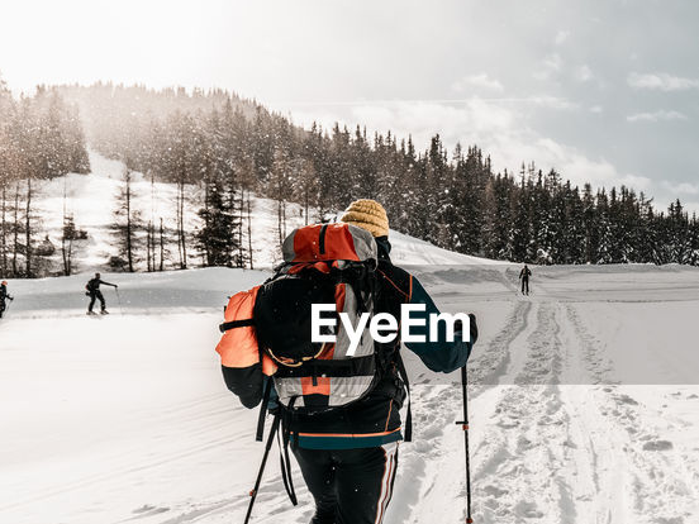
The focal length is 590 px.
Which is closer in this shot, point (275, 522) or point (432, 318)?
point (432, 318)

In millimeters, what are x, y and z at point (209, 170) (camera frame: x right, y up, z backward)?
(-15992, 11146, -84969)

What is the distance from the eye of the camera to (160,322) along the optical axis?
24433 millimetres

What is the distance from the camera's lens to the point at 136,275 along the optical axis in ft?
129

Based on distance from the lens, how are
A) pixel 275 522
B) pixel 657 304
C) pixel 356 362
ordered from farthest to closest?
pixel 657 304 > pixel 275 522 > pixel 356 362

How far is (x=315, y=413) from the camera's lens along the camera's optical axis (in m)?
3.10

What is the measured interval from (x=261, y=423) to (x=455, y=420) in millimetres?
4696

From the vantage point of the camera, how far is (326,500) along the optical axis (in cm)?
325

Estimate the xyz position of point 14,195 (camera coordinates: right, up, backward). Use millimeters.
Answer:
(-37335, 7030, -85545)

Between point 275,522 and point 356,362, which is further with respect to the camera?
point 275,522

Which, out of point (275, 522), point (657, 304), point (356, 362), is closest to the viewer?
point (356, 362)

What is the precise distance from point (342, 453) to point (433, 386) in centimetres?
695

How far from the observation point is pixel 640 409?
295 inches

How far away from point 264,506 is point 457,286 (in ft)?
111

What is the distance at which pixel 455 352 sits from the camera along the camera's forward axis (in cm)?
329

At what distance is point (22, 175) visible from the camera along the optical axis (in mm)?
85465

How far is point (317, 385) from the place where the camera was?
3.05 m

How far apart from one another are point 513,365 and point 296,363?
918cm

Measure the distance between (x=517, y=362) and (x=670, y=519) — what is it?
735 cm

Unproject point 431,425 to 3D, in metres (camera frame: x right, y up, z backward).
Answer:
(1.11, -2.17, -7.59)

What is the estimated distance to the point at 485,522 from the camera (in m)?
4.75

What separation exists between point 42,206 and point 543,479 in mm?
97922
